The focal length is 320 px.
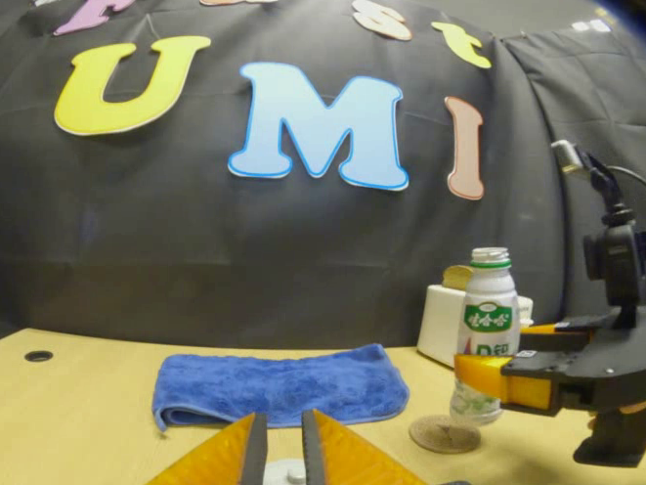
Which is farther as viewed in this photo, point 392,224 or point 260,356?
point 392,224

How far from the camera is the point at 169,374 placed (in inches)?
14.54

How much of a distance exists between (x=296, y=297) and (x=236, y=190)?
0.284m

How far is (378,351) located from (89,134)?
781mm

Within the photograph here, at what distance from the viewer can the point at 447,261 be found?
725mm

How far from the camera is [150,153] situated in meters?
0.562

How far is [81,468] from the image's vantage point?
0.143 meters

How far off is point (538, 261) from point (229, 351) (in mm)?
921

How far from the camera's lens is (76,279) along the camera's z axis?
50.9 centimetres

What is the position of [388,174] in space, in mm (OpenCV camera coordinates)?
(152, -178, 686)

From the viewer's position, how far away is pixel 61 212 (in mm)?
491

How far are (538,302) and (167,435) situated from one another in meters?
1.019

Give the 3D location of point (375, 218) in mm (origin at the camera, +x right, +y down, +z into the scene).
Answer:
(117, -61, 679)

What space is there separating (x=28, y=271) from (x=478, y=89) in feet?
4.440

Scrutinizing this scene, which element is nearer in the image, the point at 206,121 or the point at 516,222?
the point at 206,121

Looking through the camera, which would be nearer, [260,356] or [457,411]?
[457,411]

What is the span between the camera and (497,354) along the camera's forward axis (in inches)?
9.30

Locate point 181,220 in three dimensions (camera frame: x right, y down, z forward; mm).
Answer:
(-283, -56, 578)

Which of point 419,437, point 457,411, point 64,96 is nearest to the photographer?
point 457,411

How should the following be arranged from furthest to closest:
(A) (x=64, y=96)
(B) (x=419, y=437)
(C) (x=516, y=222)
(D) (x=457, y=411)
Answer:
(C) (x=516, y=222)
(A) (x=64, y=96)
(B) (x=419, y=437)
(D) (x=457, y=411)

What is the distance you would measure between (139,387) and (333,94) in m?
0.787

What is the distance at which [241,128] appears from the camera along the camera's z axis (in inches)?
24.23

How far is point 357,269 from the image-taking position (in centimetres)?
66.7
